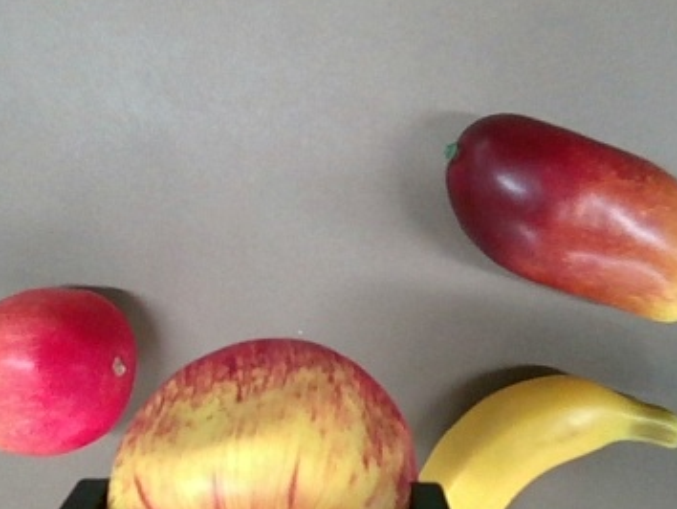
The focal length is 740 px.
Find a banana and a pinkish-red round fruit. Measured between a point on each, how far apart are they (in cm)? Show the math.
Banana: at (538, 423), depth: about 32.5 cm
Pinkish-red round fruit: at (44, 360), depth: about 30.6 cm
Difference in the image plane: about 21.2 cm
Depth difference = 32.5 - 30.6 = 1.9 cm
Total distance = sqrt(difference in the image plane^2 + depth difference^2) = sqrt(21.2^2 + 1.9^2) = 21.3 cm
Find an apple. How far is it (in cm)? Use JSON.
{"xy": [266, 469], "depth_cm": 13.2}
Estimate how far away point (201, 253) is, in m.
0.36
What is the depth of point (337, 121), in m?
0.35
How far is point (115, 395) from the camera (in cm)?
32.9
